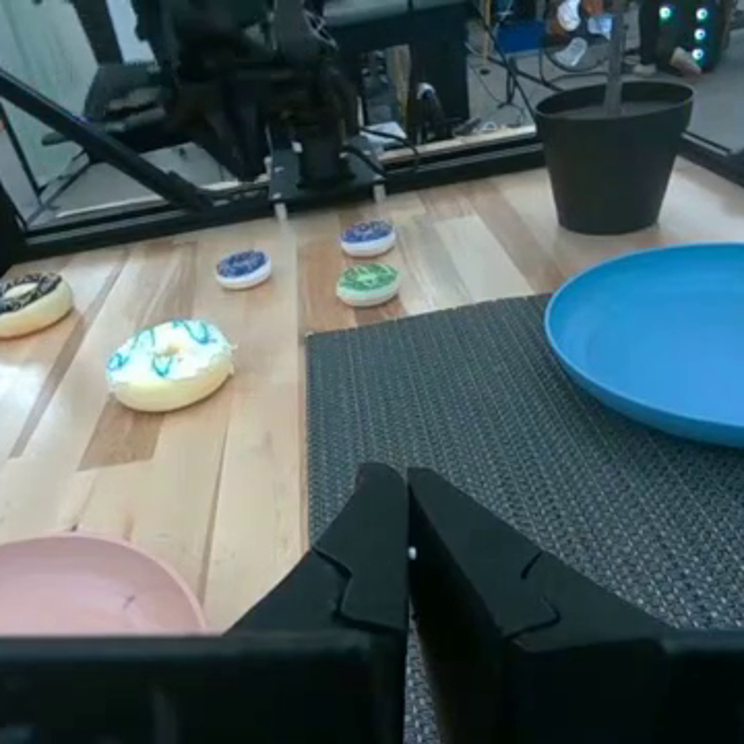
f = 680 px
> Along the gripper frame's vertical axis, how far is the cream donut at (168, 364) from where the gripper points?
86 millimeters down
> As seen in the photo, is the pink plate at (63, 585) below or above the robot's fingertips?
below
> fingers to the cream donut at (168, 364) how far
340 millimeters
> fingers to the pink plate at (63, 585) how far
246 millimeters
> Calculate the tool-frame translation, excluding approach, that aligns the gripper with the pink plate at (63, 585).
134 millimeters left; 137 millimeters down
